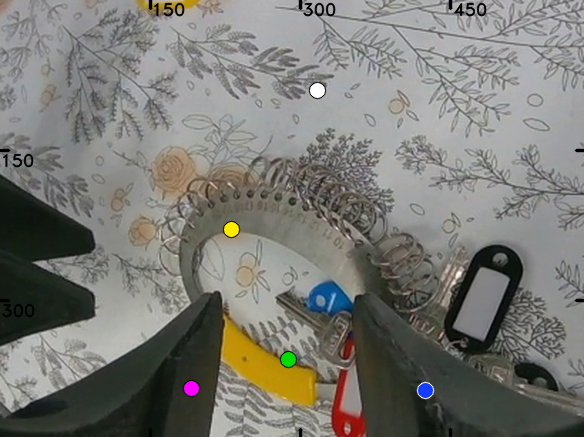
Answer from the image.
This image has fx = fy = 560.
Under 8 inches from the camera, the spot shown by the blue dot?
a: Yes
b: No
a
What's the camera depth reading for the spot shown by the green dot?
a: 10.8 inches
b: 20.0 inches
a
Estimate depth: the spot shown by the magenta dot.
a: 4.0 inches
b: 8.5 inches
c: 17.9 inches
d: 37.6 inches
a
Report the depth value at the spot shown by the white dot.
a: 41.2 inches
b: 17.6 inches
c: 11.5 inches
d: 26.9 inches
c
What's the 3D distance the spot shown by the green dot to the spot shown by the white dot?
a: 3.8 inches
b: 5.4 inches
b
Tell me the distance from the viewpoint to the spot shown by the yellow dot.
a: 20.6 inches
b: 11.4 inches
b
